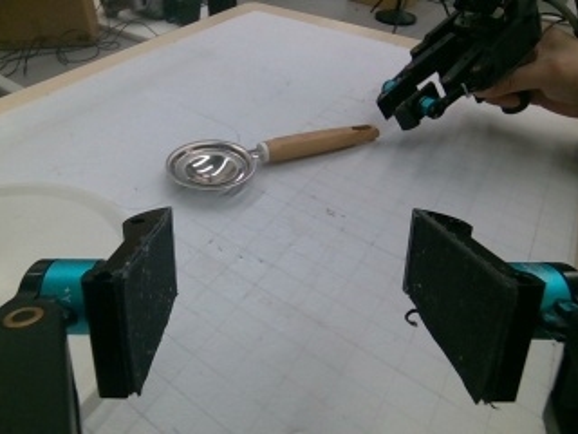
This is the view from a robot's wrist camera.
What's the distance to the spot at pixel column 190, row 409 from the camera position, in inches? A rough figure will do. 7 inches
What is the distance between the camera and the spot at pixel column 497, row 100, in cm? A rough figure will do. 38 centimeters
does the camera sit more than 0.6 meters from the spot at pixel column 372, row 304 no
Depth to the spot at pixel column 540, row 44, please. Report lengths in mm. 346 millimeters
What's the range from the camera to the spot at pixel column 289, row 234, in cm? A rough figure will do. 29 centimeters
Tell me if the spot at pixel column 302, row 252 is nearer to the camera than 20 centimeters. no
